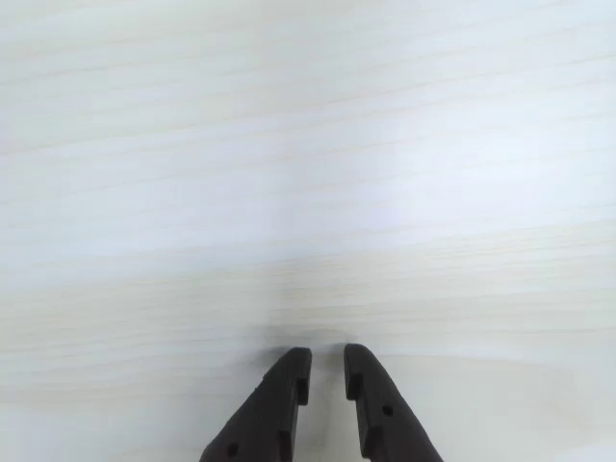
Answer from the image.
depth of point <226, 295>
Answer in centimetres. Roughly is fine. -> Roughly 13 cm
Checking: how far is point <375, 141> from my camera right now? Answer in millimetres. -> Roughly 122 mm
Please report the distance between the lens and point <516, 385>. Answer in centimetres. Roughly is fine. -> Roughly 12 cm
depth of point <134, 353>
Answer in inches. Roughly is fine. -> Roughly 5 in
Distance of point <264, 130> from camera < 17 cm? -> Yes
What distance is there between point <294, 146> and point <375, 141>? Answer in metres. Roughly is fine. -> Roughly 0.03 m
